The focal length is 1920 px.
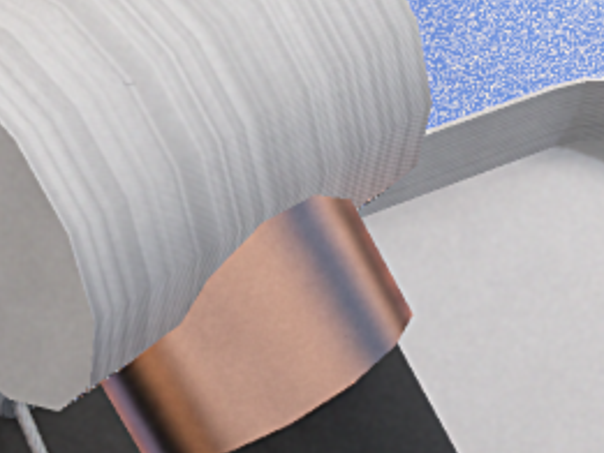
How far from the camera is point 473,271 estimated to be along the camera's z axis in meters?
0.90

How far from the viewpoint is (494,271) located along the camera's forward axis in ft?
2.95

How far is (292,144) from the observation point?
0.41m

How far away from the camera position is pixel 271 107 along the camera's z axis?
0.40 meters

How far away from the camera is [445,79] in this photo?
1025mm

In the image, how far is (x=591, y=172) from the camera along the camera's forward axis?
0.95 meters
